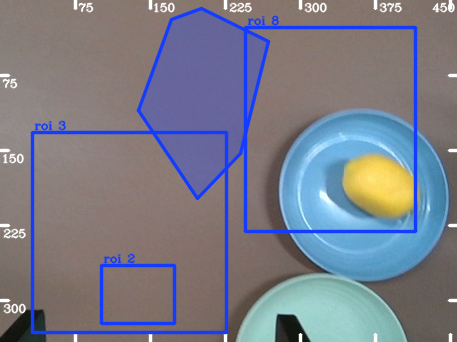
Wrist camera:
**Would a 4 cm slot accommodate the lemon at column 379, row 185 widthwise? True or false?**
False.

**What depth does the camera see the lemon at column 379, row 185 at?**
About 41.6 cm.

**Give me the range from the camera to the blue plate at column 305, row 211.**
About 46.2 cm.

